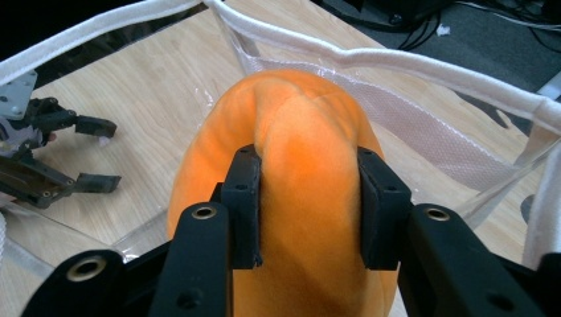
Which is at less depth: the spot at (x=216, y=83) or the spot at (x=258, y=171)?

spot at (x=258, y=171)

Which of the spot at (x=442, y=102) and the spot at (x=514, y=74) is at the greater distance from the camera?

spot at (x=514, y=74)

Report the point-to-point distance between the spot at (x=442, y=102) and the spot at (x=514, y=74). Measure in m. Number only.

1.23

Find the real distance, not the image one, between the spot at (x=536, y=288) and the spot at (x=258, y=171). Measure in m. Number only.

0.07

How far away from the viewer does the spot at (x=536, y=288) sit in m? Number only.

0.06

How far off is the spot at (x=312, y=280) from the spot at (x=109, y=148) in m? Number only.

0.35

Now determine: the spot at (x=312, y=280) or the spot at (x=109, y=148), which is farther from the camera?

spot at (x=109, y=148)

